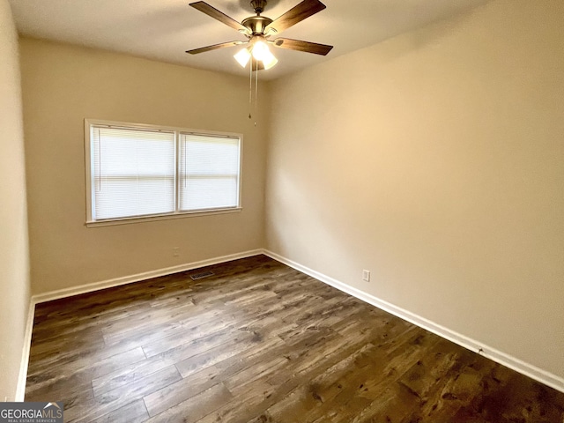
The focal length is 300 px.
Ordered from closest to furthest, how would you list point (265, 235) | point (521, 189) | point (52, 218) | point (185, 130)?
1. point (521, 189)
2. point (52, 218)
3. point (185, 130)
4. point (265, 235)

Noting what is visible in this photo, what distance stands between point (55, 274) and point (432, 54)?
14.2 feet

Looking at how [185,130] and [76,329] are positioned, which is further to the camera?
[185,130]

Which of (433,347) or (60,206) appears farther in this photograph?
(60,206)

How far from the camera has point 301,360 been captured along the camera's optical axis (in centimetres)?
233

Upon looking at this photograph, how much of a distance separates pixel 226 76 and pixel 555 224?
392cm

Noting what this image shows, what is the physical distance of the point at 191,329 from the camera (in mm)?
2729

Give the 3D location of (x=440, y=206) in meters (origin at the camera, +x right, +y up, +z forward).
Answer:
(1.43, 0.04, 2.68)

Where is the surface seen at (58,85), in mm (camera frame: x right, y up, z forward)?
(-2267, 1274, 3012)

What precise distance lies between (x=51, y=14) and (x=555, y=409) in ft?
15.4

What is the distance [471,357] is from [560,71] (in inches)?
86.6

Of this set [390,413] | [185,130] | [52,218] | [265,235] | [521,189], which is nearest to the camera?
[390,413]

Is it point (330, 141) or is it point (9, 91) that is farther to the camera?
point (330, 141)

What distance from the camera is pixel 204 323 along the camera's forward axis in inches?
111

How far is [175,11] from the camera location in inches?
94.0

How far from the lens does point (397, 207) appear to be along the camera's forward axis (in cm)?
302

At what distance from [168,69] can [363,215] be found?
9.66 feet

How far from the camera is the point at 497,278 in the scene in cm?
237

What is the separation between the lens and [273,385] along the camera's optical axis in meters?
2.07

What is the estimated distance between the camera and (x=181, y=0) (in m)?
2.21

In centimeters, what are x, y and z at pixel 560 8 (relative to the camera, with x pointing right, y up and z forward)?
(185, 135, 197)

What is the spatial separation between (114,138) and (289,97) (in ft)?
7.61

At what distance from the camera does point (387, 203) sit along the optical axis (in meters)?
3.10
